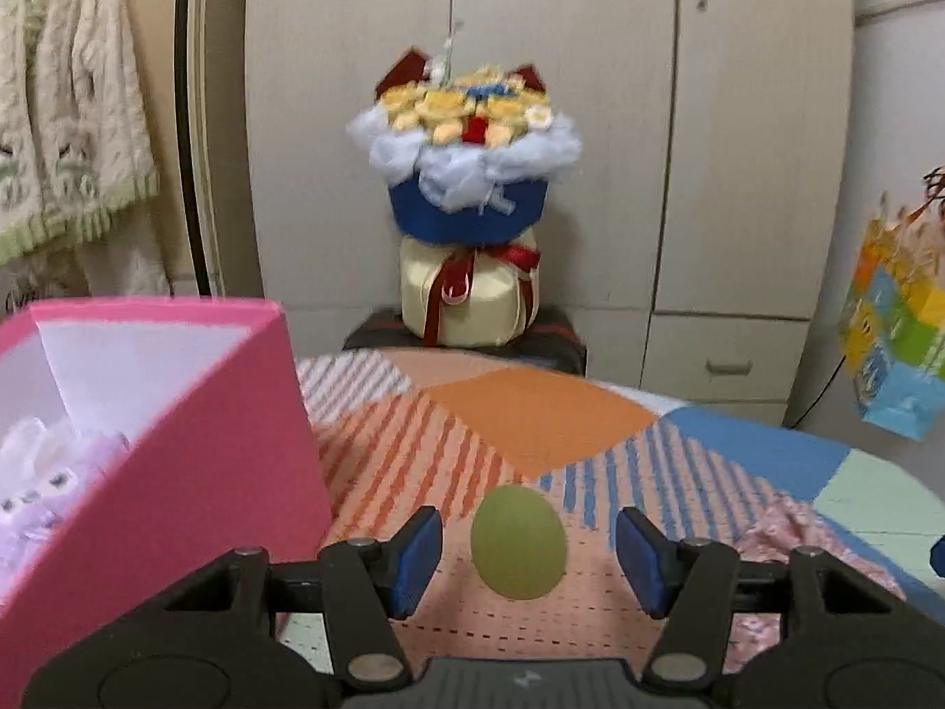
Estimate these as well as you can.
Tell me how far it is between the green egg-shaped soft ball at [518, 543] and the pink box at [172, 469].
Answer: 12.7 cm
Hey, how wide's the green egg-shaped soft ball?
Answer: 3.8 cm
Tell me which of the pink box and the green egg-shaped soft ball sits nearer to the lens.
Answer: the pink box
